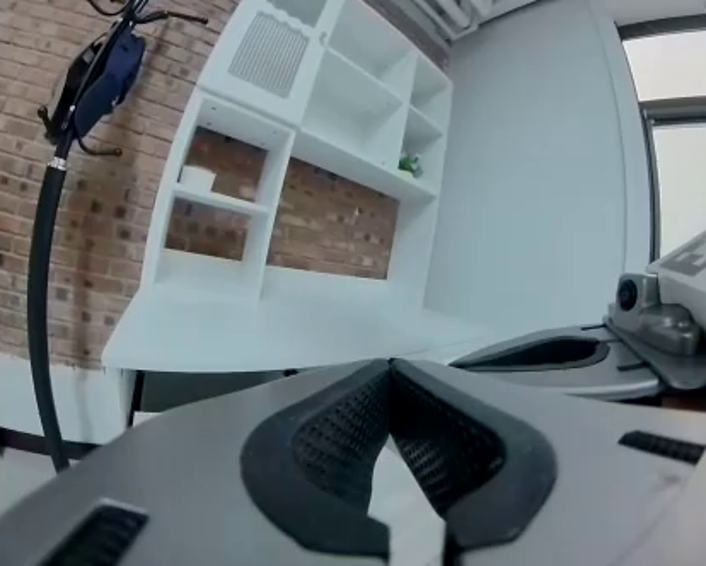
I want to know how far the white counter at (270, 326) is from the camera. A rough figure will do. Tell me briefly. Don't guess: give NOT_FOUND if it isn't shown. Roughly 55 cm from the viewpoint.
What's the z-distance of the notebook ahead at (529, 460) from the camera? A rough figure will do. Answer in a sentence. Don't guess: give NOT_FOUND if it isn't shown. NOT_FOUND
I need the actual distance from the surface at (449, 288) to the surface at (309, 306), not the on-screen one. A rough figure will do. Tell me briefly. Somewhere around 88 cm.
